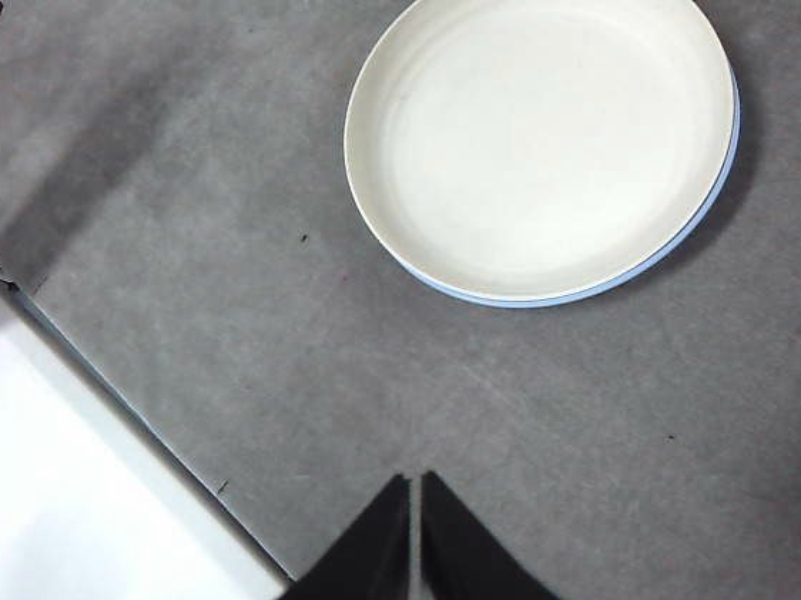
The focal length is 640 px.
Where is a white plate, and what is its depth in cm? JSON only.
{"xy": [542, 143], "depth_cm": 36.4}
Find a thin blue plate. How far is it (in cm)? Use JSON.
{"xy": [627, 275], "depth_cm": 31.0}
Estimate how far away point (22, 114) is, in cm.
52.5
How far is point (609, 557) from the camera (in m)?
0.298
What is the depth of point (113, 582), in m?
0.371
